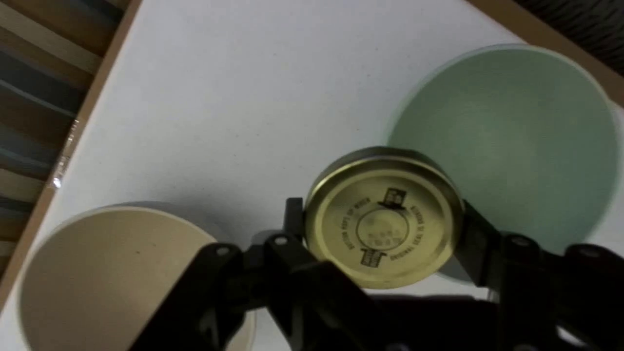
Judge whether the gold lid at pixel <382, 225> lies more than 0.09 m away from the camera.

Yes

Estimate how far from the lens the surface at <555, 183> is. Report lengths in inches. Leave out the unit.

9.8

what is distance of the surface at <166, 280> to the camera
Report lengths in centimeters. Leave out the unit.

29.7

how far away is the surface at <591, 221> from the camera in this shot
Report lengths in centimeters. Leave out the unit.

22.7

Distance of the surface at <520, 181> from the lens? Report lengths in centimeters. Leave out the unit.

27.1

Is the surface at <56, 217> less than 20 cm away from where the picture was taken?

No

